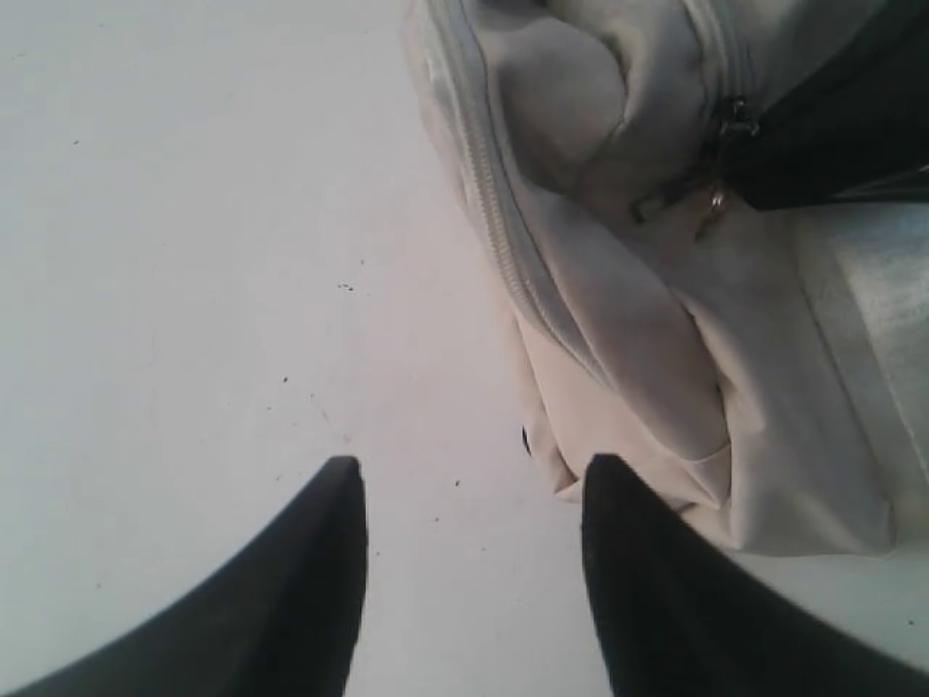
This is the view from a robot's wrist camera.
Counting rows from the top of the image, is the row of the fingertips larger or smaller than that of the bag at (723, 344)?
larger
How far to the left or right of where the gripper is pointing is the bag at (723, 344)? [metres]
0.075 right
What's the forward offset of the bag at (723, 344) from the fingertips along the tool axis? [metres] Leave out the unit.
0.094
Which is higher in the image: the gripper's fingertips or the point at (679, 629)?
the gripper's fingertips
